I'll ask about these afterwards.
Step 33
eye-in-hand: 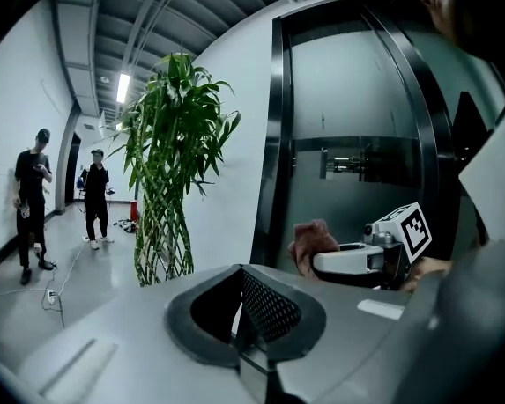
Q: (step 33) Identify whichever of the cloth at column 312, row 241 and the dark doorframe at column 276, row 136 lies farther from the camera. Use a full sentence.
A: Between the dark doorframe at column 276, row 136 and the cloth at column 312, row 241, the one that lies farther from the camera is the dark doorframe.
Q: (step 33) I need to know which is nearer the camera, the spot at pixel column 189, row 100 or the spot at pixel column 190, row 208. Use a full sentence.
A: In the depth comparison of the spot at pixel column 189, row 100 and the spot at pixel column 190, row 208, the closer one is the spot at pixel column 189, row 100.
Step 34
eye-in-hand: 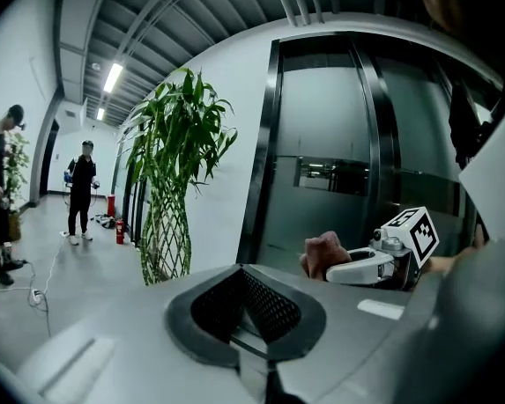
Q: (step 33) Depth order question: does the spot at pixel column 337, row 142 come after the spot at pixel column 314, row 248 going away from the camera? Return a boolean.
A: true
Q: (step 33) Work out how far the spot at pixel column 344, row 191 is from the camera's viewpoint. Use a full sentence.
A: In camera coordinates, the spot at pixel column 344, row 191 has a depth of 0.508 meters.
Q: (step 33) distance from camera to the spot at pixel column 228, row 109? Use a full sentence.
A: The distance between the lens and the spot at pixel column 228, row 109 is 0.854 meters.
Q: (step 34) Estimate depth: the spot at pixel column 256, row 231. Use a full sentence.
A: The distance between the camera and the spot at pixel column 256, row 231 comes out to 0.821 meters.
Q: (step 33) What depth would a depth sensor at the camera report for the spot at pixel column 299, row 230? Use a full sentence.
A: The spot at pixel column 299, row 230 sits 0.188 meters from the camera.
